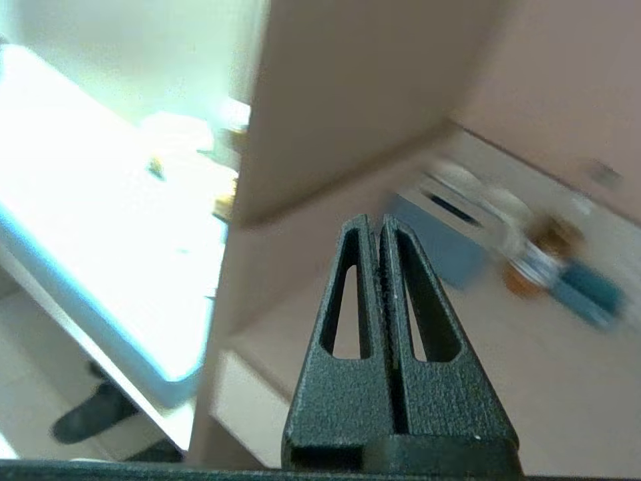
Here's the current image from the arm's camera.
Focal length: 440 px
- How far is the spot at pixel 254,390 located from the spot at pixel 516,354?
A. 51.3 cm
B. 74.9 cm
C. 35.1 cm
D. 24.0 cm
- C.
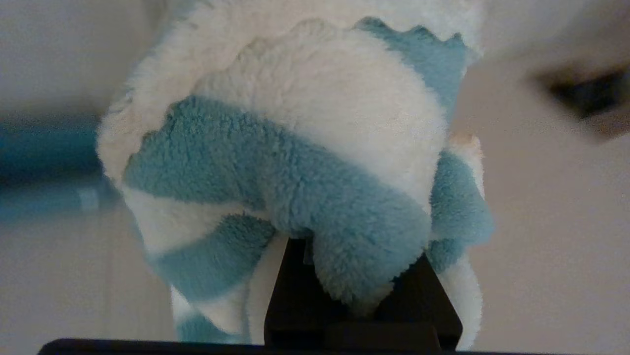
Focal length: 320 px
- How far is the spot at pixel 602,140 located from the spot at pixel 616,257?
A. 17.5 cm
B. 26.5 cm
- A.
